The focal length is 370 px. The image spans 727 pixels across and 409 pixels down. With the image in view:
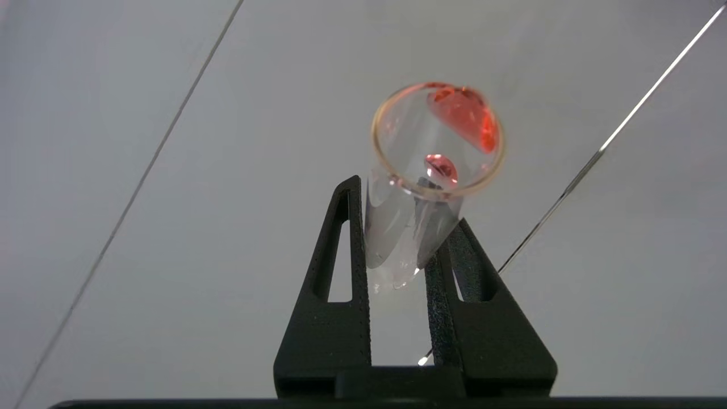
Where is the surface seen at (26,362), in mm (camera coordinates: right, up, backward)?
(-515, -248, -562)

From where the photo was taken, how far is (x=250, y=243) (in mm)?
433

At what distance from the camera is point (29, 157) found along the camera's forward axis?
0.538 m

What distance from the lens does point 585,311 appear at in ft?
1.042

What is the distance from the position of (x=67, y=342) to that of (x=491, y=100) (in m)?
0.667

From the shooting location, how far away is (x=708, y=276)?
0.287 m

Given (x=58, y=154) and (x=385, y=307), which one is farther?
(x=58, y=154)

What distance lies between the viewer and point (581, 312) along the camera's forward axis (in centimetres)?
31.9

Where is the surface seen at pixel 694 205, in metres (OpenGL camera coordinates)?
(0.266, -0.003, -0.289)

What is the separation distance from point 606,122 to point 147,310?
1.851 feet

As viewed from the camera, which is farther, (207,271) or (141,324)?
(141,324)

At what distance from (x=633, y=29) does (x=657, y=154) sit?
0.105 metres

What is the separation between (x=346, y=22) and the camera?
1.255ft

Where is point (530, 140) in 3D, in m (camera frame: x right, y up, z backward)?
(0.153, 0.055, -0.328)

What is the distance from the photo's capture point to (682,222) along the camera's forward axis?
0.292 meters

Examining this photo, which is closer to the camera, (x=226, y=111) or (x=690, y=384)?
(x=690, y=384)

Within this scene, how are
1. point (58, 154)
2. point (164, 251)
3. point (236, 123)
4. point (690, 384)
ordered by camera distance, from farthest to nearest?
point (58, 154) > point (164, 251) > point (236, 123) > point (690, 384)

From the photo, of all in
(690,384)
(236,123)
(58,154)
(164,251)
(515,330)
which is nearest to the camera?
(515,330)

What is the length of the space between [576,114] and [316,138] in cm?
25.0

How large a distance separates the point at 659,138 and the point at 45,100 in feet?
2.428

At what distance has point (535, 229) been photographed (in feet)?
1.080

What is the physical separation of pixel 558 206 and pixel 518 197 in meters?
0.033

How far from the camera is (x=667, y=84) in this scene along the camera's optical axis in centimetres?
29.2
